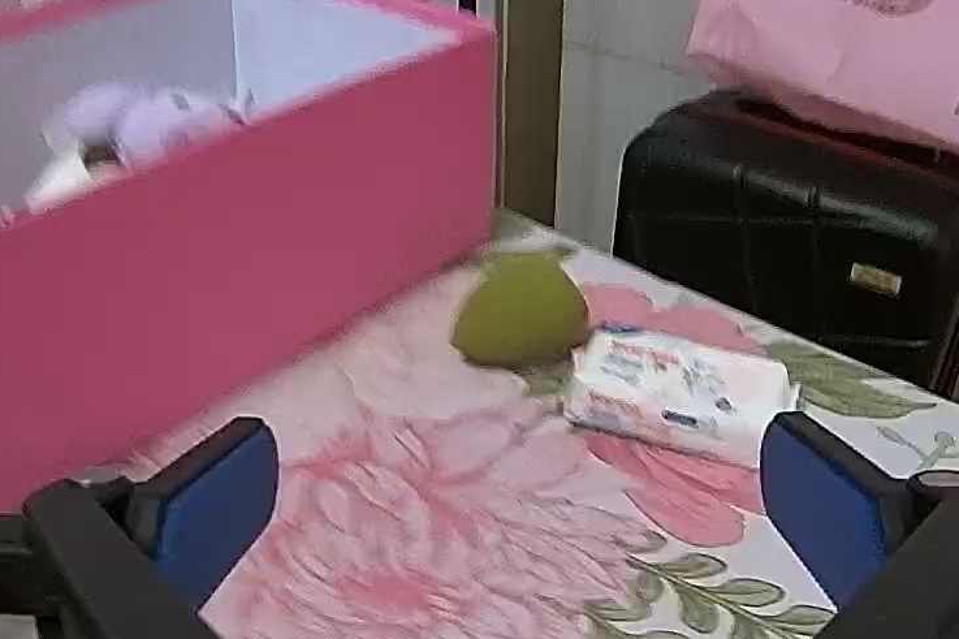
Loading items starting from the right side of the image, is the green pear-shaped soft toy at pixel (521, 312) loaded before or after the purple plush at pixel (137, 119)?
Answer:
before
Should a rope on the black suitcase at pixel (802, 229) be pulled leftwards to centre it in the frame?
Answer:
yes
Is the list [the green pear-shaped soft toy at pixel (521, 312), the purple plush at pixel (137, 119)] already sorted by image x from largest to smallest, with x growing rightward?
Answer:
yes
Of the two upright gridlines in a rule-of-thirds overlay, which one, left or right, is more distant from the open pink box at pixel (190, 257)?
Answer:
right
